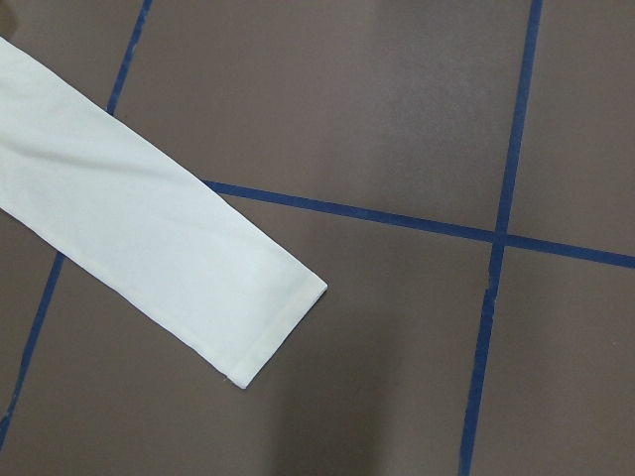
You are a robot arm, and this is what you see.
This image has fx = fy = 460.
Distance of the surface at [105, 357] relative to the surface at [427, 418]? (in cm) Leave out the unit. Answer: 28.9
Depth to the surface at [110, 329], please. (in cm) Leave out the unit. Answer: 42.5
How far into the scene is the surface at [508, 107], counting from the camera? (in cm) Leave out the unit. Answer: 41.6
Estimate depth: the surface at [121, 402]. (in cm) Leave out the unit. Answer: 40.9
Report the depth value at the surface at [300, 457]. (in cm) Leave out the unit. Answer: 37.9
